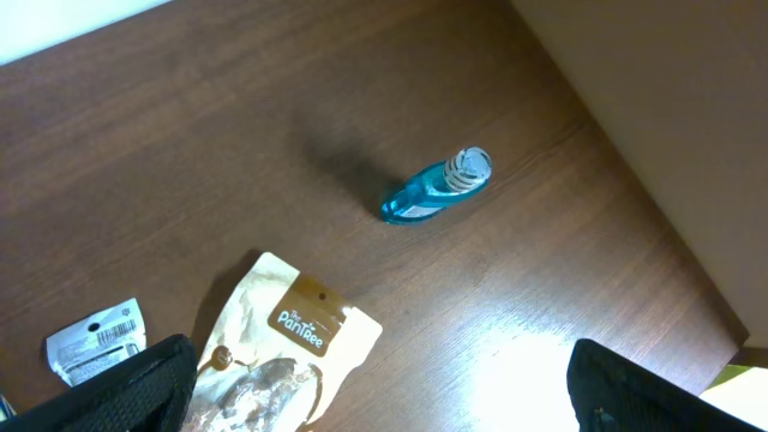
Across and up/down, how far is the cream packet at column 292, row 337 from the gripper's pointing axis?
left by 9.0cm / down by 20.1cm
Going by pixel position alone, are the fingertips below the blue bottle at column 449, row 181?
yes
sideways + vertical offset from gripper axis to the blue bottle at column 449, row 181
right by 5.7cm / down by 4.1cm
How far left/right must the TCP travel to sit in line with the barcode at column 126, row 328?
left by 24.9cm
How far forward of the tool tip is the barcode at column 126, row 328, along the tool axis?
22.3cm
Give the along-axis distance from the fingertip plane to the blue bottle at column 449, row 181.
24.4cm
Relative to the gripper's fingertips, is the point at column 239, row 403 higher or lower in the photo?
lower
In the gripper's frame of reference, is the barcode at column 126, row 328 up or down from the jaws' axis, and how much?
down by 18.6cm
